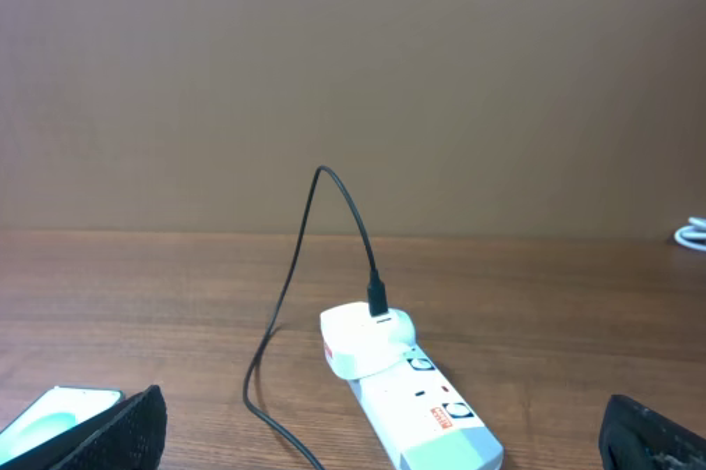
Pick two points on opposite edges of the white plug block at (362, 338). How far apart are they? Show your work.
Actual size ≈ 7.1 cm
Endpoints: (324, 348), (413, 326)
Size in the image = √((413 − 324)² + (348 − 326)²) = 92 px
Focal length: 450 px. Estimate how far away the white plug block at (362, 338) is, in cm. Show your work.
Distance from the camera = focal length × actual size ÷ size in the image = 450 × 7.1 ÷ 92 = 34.7 cm
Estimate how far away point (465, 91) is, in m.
0.561
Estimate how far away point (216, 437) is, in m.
0.328
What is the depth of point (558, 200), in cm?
61.0
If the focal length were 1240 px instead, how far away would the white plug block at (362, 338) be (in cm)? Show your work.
Distance from the camera = focal length × actual size ÷ size in the image = 1240 × 7.1 ÷ 92 = 95.7 cm
